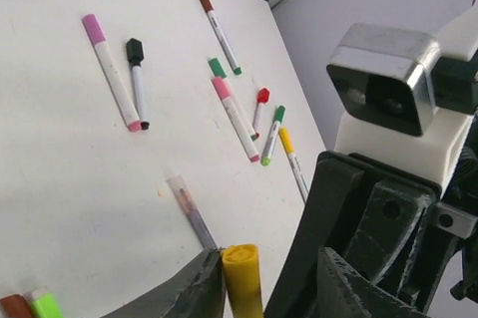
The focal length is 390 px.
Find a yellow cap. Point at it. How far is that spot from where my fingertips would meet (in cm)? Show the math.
Where the fingertips would meet: at (271, 256), depth ≈ 14.9 cm
Yellow cap: at (240, 259), depth ≈ 12.9 cm
Forward = object depth − fingertip depth = 12.9 − 14.9 = -2.0 cm
Right of the fingertips ≈ -1.0 cm
Down from the fingertips ≈ -0.1 cm
Straight-line distance = √(forward² + right² + down²) = √((-2.0)² + (-1.0)² + (-0.1)²) = 2.2 cm
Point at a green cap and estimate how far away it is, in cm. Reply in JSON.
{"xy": [214, 63], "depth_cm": 52.5}
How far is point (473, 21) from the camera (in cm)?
14.7
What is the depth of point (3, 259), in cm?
25.6
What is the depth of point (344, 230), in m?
0.178
